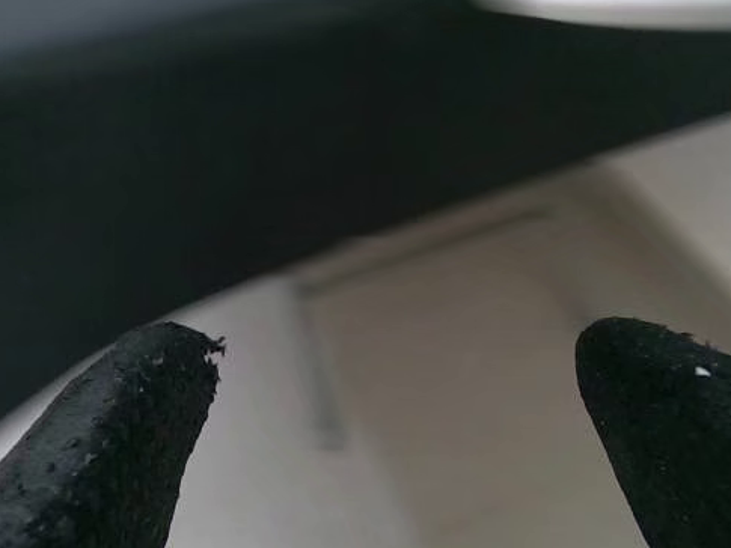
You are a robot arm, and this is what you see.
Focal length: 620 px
- Which one is less deep in the scene, the surface at (18, 449) or the surface at (70, 199)?
= surface at (18, 449)
- How far is the surface at (180, 401) from where the picture was taken (centimeters)? Just the number.
= 8.4
- How far is the surface at (232, 18) from me, looking through this camera (centimeters)? Just the number.
= 19.3
- Any idea how far the surface at (154, 474) is from the surface at (162, 423) (centimeters)? Just the number.
= 0.6
- distance the surface at (232, 18) and the surface at (70, 199)
Answer in centimeters. Just the number.
= 7.8
- Is the camera more than 4 cm away from the surface at (154, 474)? True or false?
= True.
